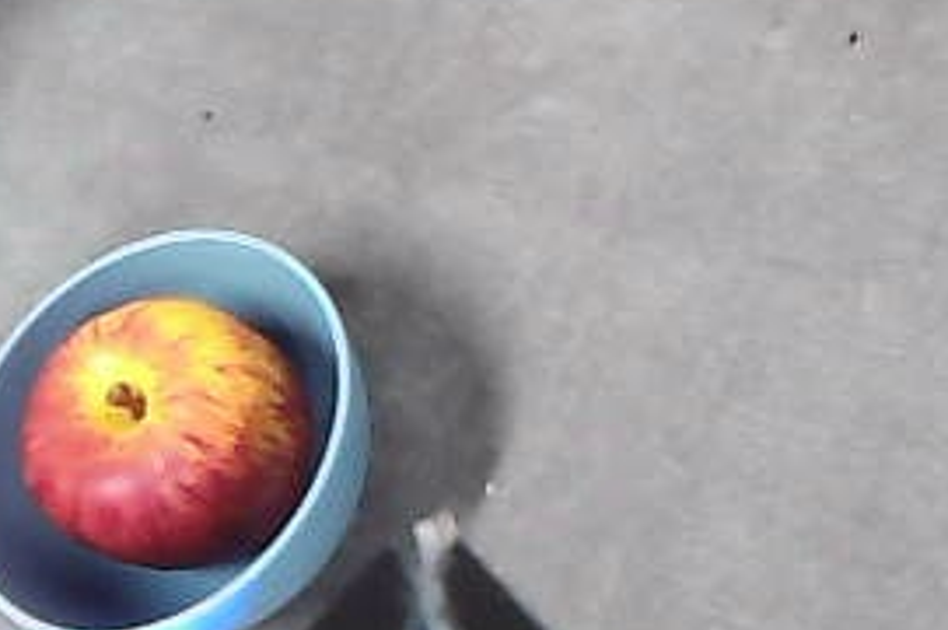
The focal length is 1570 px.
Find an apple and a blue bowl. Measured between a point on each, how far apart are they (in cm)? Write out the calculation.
Apple: pixel (166, 421), depth ≈ 40.9 cm
Blue bowl: pixel (64, 589), depth ≈ 43.2 cm
Difference in the image plane ≈ 5.7 cm
Depth difference = 43.2 − 40.9 = 2.3 cm
Straight-line distance = √(difference in the image plane² + depth difference²) = √(5.7² + 2.3²) = 6.1 cm
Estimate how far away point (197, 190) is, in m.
0.531
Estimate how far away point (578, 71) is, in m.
0.496
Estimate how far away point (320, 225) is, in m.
0.505
